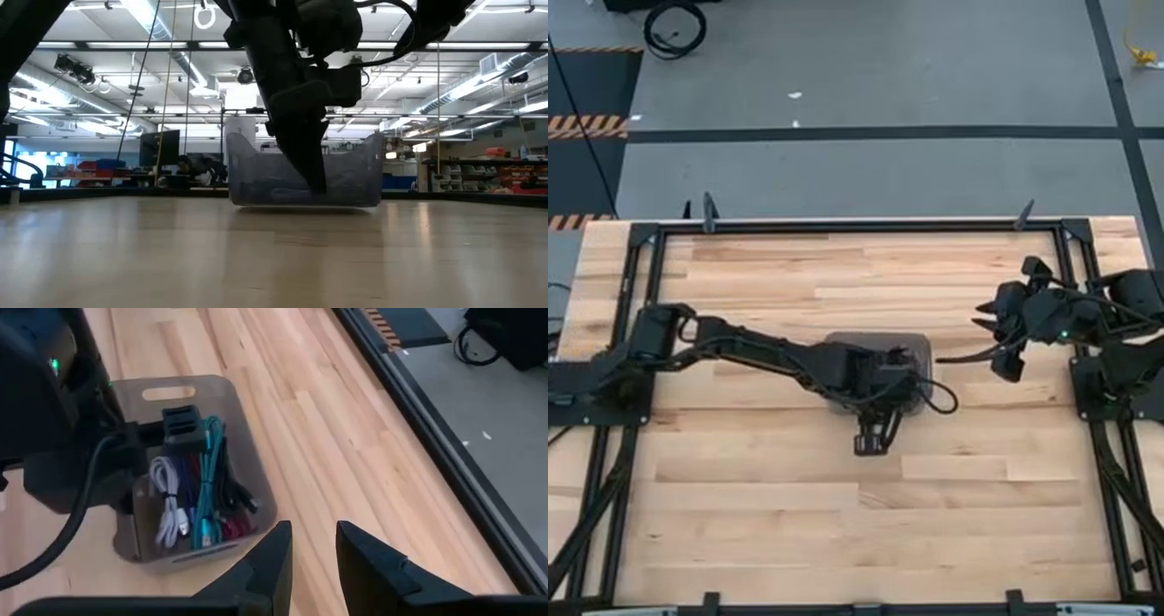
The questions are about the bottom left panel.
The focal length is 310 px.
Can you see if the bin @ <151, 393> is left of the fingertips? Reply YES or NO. YES
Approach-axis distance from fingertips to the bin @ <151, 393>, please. Approx. 34.3 centimeters
